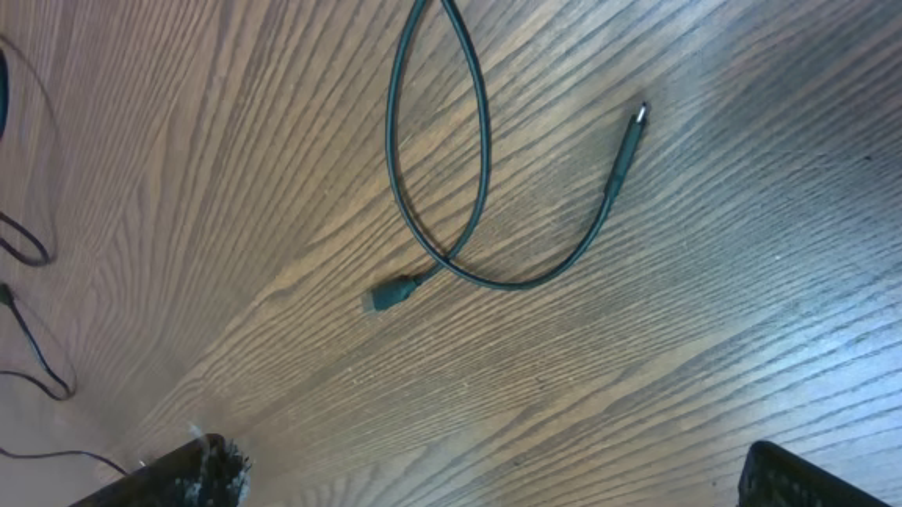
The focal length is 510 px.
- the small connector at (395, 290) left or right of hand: left
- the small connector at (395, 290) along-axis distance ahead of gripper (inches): 8
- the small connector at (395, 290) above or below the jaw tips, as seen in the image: above
